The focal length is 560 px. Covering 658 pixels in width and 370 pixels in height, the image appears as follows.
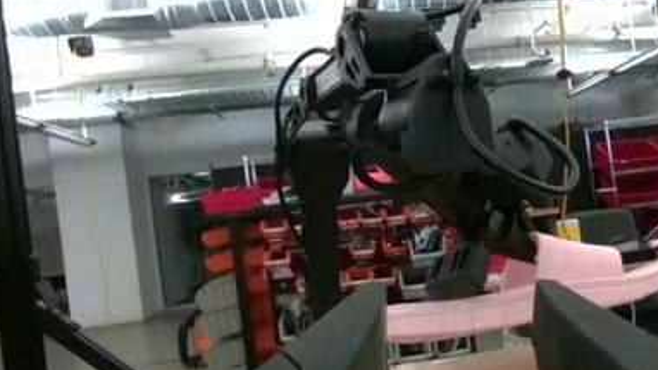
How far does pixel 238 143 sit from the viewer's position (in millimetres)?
5810

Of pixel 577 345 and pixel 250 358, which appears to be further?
pixel 250 358

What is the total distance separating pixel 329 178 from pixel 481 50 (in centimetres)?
452.4

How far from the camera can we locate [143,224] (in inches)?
229.94

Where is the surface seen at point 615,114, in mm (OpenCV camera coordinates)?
(2775, -690, 5115)

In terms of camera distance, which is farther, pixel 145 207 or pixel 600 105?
pixel 145 207

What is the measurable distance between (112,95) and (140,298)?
6.512 feet

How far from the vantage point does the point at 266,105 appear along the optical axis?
5.716m

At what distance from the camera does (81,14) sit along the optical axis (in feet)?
13.023

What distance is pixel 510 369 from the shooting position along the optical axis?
44.1 centimetres

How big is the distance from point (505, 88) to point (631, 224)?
2.528 metres

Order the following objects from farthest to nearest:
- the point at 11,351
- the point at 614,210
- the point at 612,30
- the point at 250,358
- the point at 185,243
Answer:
the point at 185,243 > the point at 612,30 > the point at 614,210 > the point at 250,358 > the point at 11,351

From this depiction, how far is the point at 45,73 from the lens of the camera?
4.809 m

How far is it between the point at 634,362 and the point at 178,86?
5314 millimetres

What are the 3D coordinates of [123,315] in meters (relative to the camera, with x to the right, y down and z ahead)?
(-1.992, 1.291, 5.716)

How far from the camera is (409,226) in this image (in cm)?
232.7

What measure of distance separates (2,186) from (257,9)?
3.494 metres

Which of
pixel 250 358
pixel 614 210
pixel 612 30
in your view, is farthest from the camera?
pixel 612 30

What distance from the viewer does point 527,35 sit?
474.9 cm

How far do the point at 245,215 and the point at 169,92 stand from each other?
117.08 inches

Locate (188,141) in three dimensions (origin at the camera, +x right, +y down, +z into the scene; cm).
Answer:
(-137.7, -42.3, 584.4)

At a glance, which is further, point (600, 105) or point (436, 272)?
point (600, 105)

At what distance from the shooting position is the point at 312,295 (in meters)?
0.692
